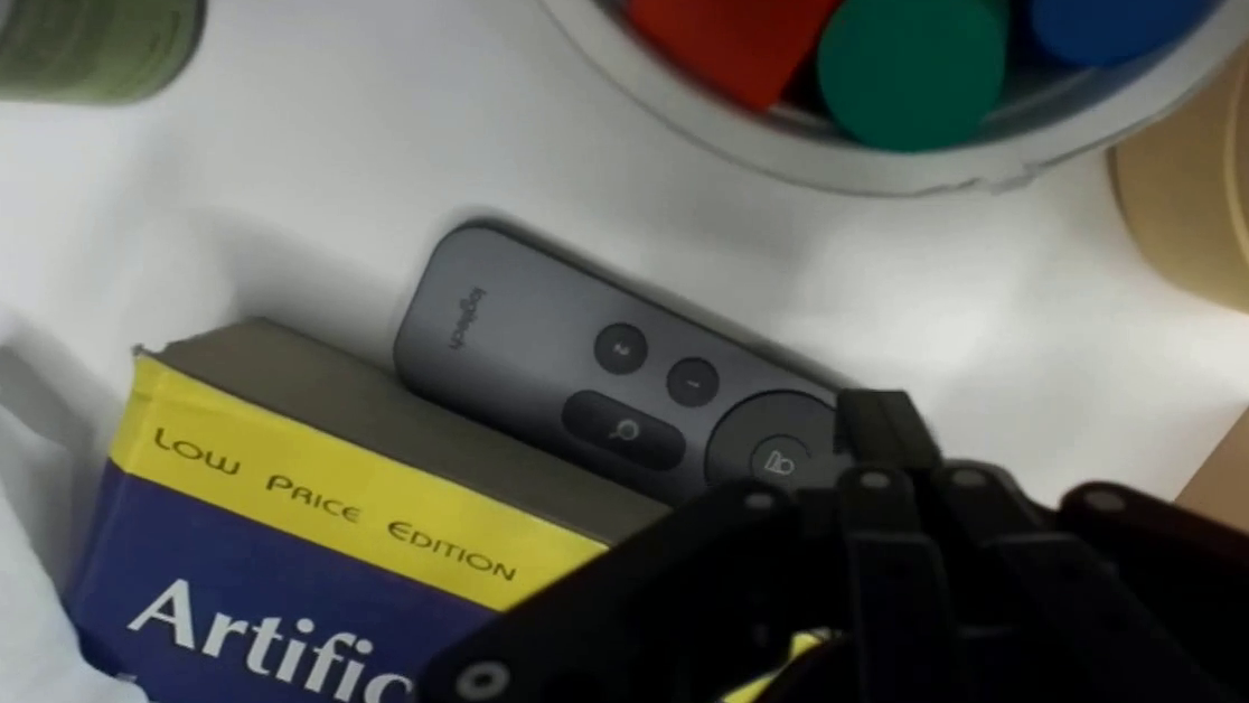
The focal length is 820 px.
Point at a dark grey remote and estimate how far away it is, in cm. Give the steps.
Pixel: (640, 389)
Endpoints: (588, 469), (663, 306)
Size in the image = √((663 − 588)² + (469 − 306)²) = 179 px
Physical size ≈ 4.6 cm
Depth = focal length × physical size ÷ size in the image = 820 × 4.6 ÷ 179 = 21.1 cm
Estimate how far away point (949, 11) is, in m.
0.12
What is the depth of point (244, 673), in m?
0.18
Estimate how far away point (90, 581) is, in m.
0.17
